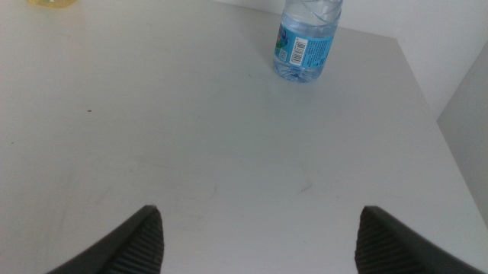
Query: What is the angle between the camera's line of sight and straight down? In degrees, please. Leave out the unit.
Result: 49
